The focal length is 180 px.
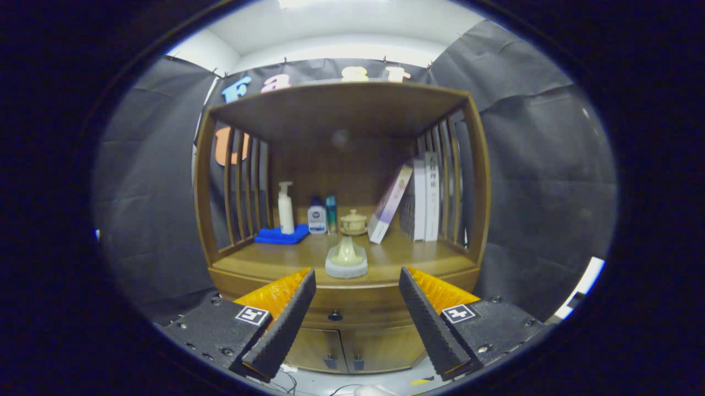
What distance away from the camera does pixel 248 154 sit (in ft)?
1.417

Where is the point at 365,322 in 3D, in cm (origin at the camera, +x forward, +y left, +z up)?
(25.2, -1.5, -26.1)

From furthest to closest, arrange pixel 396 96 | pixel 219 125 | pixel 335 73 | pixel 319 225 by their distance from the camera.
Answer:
pixel 335 73
pixel 219 125
pixel 319 225
pixel 396 96

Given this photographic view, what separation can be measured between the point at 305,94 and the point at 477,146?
34.6 cm

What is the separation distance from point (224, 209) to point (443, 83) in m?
1.829

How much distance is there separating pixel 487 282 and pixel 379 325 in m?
0.842

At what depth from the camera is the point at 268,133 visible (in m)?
0.459

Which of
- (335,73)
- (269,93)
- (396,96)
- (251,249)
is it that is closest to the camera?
(269,93)

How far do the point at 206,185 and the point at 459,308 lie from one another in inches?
16.93

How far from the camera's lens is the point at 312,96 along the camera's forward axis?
0.925ft

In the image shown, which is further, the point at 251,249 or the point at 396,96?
the point at 251,249

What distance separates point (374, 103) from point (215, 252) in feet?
1.661

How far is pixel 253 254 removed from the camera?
34.5 cm

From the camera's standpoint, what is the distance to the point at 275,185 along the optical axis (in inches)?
22.86

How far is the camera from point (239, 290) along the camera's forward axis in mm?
237

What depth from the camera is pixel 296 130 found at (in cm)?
46.7

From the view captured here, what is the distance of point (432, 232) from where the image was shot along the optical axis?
0.438m

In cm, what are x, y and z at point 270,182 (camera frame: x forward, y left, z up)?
(57.4, 30.8, 7.4)

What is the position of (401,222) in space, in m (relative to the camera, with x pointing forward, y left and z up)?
(0.568, -0.145, -0.083)

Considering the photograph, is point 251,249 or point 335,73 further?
point 335,73

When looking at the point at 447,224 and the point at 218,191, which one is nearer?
the point at 447,224

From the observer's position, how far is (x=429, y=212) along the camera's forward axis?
0.437m

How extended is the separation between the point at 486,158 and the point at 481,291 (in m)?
0.960
